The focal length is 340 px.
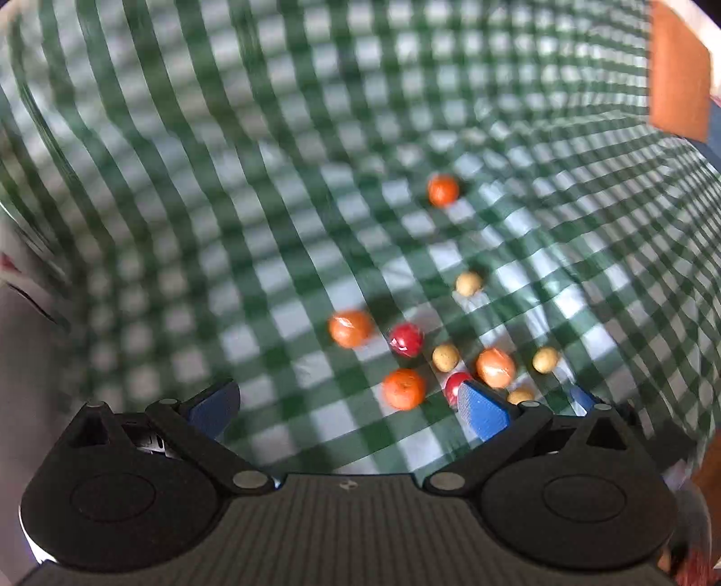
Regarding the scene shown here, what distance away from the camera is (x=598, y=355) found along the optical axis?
0.934 feet

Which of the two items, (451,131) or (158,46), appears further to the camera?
(451,131)

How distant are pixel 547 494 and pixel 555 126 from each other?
618mm

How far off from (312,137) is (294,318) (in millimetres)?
233

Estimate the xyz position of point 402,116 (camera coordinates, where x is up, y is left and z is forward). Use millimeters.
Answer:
(265, -74, 429)

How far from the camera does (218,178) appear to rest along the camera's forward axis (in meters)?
0.368

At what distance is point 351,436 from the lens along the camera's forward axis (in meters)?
0.277

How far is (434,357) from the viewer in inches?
11.64

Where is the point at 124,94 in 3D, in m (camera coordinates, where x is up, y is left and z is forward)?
(0.242, 0.267, 0.270)

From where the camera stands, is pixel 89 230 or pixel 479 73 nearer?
pixel 89 230

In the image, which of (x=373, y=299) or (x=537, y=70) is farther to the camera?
(x=537, y=70)

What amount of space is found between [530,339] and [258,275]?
0.969 ft

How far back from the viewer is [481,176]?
1.310 feet

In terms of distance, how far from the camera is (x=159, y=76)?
282 millimetres

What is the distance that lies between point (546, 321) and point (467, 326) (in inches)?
3.67

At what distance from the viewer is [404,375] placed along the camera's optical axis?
0.909ft

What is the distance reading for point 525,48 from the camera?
0.395m

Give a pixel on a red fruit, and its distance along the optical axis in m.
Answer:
(407,339), 0.298 m
